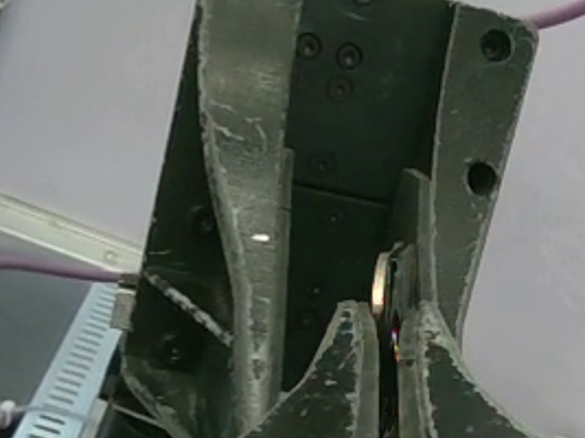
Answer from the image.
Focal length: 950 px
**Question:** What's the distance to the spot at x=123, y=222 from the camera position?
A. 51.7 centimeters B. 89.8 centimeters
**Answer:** B

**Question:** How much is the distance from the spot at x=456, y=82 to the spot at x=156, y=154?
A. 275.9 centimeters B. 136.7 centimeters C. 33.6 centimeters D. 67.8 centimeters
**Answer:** D

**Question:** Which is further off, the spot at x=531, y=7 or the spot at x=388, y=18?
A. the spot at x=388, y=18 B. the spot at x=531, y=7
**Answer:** B

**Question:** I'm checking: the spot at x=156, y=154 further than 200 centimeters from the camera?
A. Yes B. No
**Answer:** B

